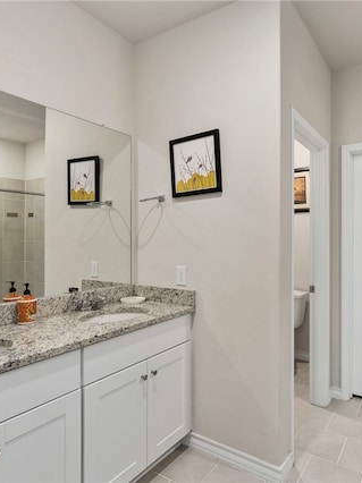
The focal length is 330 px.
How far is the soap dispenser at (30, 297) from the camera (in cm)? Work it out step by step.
Edges: (24, 283), (35, 314)
Physical span ≈ 16.9 cm
Span in the image = √((35 - 24)² + (314 - 283)²) = 33 px
Depth = focal length × physical span / span in the image = 330 × 16.9 / 33 = 169.0 cm
